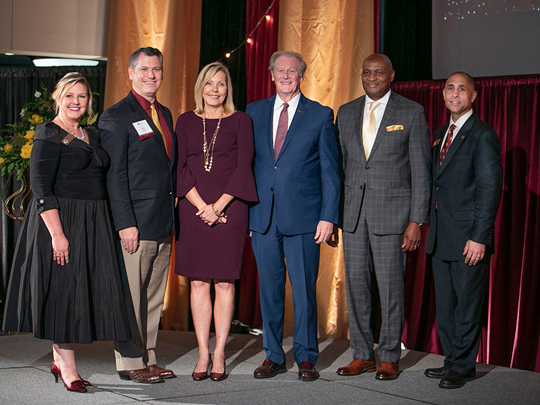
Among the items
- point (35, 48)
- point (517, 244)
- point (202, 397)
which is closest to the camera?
point (202, 397)

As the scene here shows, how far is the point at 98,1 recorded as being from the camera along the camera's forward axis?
18.3ft

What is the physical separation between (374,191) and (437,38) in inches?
61.3

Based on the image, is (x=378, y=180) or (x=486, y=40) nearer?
(x=378, y=180)

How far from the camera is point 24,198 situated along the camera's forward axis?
484cm

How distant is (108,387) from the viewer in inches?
132

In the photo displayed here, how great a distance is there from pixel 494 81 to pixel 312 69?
4.24 ft

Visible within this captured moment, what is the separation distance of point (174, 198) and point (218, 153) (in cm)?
32

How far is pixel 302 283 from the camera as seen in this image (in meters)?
3.57

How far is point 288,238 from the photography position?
360cm

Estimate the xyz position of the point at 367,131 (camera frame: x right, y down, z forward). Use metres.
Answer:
(0.52, -0.38, 3.72)

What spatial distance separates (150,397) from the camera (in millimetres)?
3161

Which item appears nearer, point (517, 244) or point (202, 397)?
point (202, 397)

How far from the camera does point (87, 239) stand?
3.21 m

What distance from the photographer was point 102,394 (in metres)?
3.21

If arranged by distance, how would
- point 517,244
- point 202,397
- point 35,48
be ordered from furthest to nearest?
point 35,48 > point 517,244 > point 202,397

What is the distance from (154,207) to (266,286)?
2.36 ft

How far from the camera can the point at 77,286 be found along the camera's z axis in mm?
3169

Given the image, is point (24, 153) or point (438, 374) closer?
point (438, 374)

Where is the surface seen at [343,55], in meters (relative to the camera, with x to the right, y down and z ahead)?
(0.52, -1.04, 4.90)

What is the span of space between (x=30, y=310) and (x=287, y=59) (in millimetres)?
1759

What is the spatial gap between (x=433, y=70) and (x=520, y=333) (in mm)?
1786

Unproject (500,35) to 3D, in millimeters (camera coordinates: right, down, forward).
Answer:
(1466, -1063, 4434)
